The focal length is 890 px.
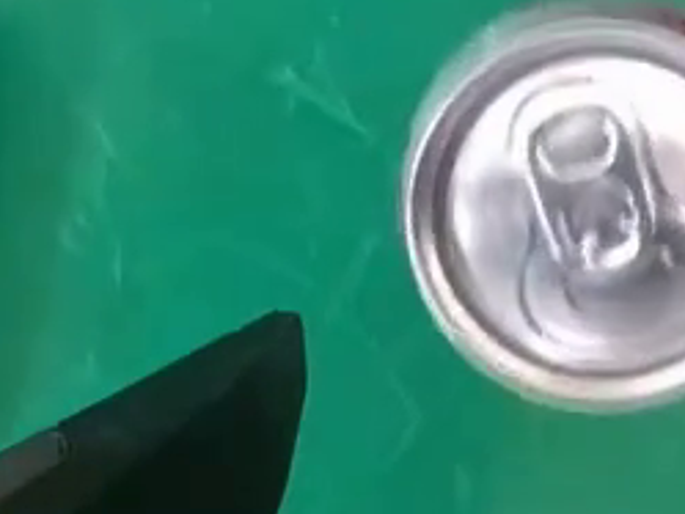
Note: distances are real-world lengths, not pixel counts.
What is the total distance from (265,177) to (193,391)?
195mm

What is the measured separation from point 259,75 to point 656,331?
0.169m

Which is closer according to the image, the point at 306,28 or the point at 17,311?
the point at 306,28

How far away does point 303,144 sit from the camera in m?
0.272

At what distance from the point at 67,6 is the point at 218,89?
5.1cm

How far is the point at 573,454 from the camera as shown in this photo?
0.271 meters

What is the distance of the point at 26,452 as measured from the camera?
0.255 ft

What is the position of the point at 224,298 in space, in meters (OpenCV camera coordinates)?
(-0.034, 0.012, 0.292)

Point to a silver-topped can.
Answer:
[606,235]

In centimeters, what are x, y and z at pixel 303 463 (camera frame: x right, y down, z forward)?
(-1.0, 6.5, 29.7)

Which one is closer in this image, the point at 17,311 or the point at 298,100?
the point at 298,100

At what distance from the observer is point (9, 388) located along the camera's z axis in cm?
32.4

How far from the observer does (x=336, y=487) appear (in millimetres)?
296

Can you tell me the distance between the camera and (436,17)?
25.1 centimetres

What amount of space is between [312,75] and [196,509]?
19.6 centimetres

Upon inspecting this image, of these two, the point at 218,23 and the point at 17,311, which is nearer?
the point at 218,23

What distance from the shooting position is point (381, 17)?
0.256m

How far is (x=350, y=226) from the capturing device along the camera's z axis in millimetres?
274
